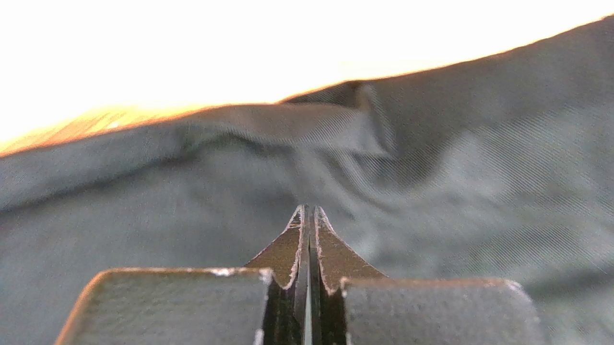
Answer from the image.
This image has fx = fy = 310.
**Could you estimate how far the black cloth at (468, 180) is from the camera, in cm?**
Depth: 17 centimeters.

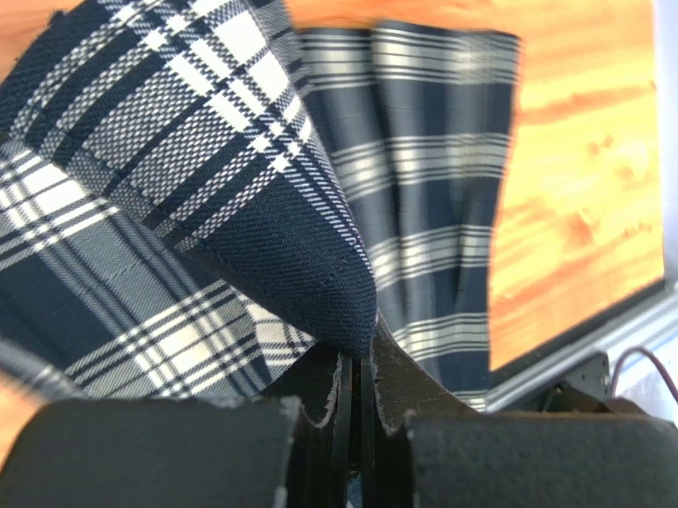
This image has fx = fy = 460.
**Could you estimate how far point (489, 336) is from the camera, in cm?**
Depth: 48 centimeters.

